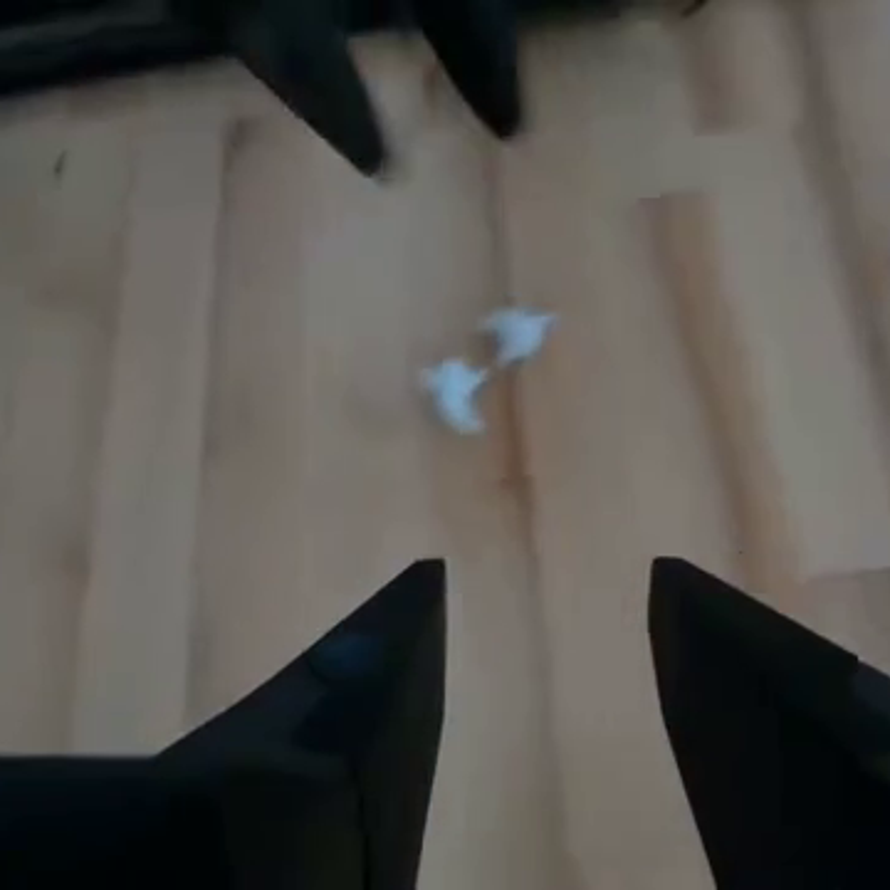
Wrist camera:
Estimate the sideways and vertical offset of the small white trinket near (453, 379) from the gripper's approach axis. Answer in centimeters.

1.7 centimeters left, 3.5 centimeters down

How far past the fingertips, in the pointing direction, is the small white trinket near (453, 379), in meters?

About 0.228 meters

